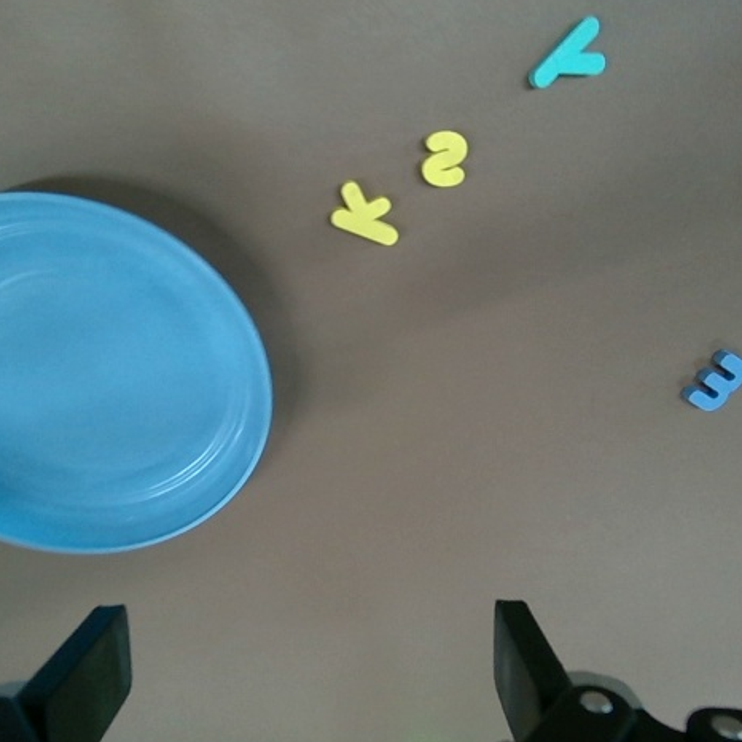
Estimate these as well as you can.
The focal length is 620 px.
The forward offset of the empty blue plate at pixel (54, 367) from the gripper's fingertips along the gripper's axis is 153 mm.
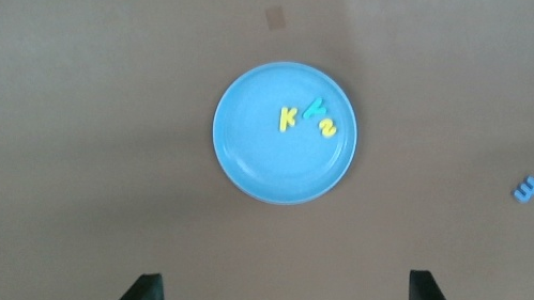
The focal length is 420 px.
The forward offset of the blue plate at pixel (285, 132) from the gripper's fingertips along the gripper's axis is 426 mm.
